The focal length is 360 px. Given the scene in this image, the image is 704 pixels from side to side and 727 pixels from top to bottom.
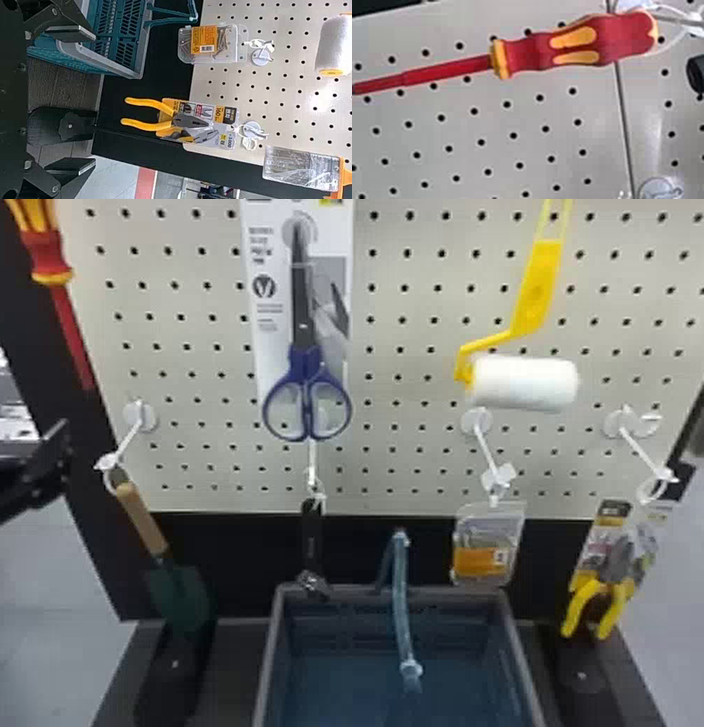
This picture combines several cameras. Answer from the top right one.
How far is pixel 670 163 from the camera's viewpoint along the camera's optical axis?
342 millimetres

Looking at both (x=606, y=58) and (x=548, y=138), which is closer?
(x=606, y=58)

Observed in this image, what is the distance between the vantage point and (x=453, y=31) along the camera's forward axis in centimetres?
29.3

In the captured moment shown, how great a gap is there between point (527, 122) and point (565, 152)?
45 millimetres

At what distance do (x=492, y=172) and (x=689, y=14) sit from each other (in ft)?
0.723

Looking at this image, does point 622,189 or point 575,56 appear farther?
point 622,189

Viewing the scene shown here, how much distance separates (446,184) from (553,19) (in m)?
0.176

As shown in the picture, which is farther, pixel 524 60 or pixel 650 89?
pixel 650 89

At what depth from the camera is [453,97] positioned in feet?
1.007

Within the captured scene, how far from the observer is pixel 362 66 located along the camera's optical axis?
293mm

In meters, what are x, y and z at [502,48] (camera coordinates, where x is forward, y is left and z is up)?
(0.206, 0.015, 0.030)

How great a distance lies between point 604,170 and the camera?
33.8 cm

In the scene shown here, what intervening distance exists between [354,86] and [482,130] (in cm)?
13.3

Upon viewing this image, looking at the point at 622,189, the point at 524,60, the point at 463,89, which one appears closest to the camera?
the point at 524,60

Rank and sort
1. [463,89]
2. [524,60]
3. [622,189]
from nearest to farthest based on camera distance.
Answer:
[524,60] → [463,89] → [622,189]

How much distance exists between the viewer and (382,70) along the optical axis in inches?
11.62

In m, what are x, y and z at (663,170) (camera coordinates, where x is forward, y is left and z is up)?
(0.344, -0.125, -0.065)

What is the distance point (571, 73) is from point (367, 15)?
0.180 meters

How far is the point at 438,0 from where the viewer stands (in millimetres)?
286

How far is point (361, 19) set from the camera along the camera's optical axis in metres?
0.285

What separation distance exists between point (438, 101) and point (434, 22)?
0.068 m

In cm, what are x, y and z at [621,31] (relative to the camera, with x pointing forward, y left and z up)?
(20.6, -5.3, 3.9)

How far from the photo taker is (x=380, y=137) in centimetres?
31.0
